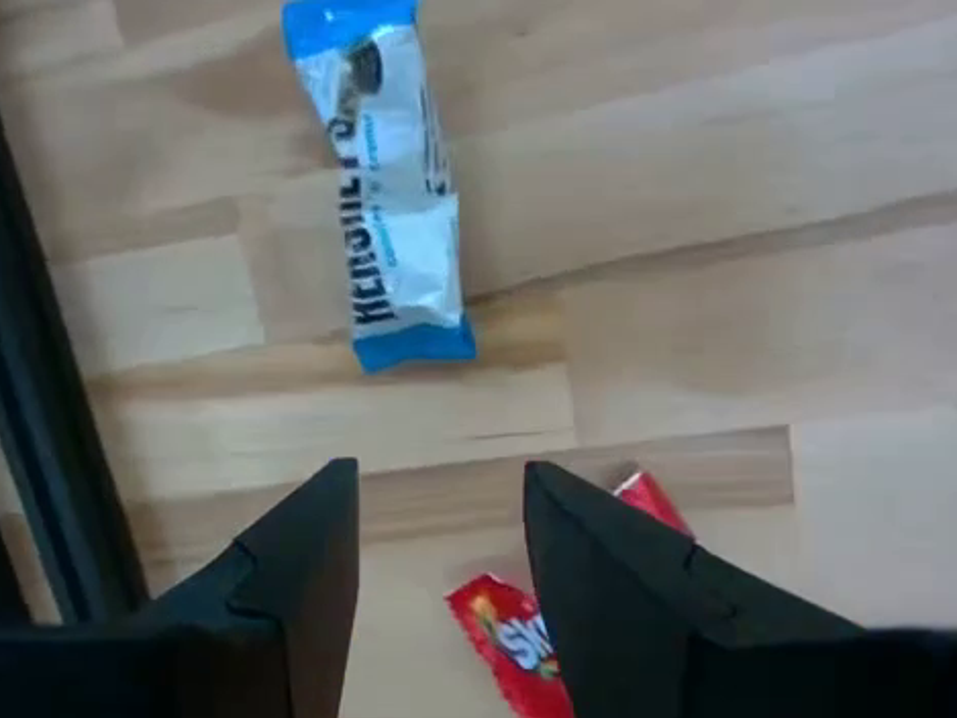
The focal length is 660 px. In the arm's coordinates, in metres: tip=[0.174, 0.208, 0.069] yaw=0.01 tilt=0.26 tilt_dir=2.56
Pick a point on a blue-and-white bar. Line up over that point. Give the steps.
Blue-and-white bar: at (388, 215)
Spot straight below the gripper: (482, 386)
Error right in the image ≈ -0.023 m
Error up in the image ≈ 0.046 m
Image right, in the arm's axes = (cos(yaw), sin(yaw)) = (cos(0.01), sin(0.01)) = (1.000, 0.010)
Image up, in the arm's axes = (-sin(yaw), cos(yaw)) = (-0.010, 1.000)
Move = error right × image right + error up × image up = -0.023 × (1.000, 0.010) + 0.046 × (-0.010, 1.000) = (-0.023, 0.046) m
New position = tip + move = (0.174, 0.208) + (-0.023, 0.046) = (0.151, 0.254) m
Distance to move = √((-0.023)² + 0.046²) = 0.051 m
Lined up before the move (within 0.02 m)? 0.051 ≥ 0.02, so no
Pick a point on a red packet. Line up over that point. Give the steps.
Red packet: at (529, 637)
Spot straight below the gripper: (482, 386)
Error right in the image ≈ 0.015 m
Error up in the image ≈ -0.067 m
Image right, in the arm's axes = (cos(yaw), sin(yaw)) = (cos(0.01), sin(0.01)) = (1.000, 0.010)
Image up, in the arm's axes = (-sin(yaw), cos(yaw)) = (-0.010, 1.000)
Move = error right × image right + error up × image up = 0.015 × (1.000, 0.010) + (-0.067) × (-0.010, 1.000) = (0.016, -0.067) m
New position = tip + move = (0.174, 0.208) + (0.016, -0.067) = (0.190, 0.141) m
Distance to move = √(0.016² + (-0.067)²) = 0.069 m
Lined up before the move (within 0.02 m)? 0.069 ≥ 0.02, so no
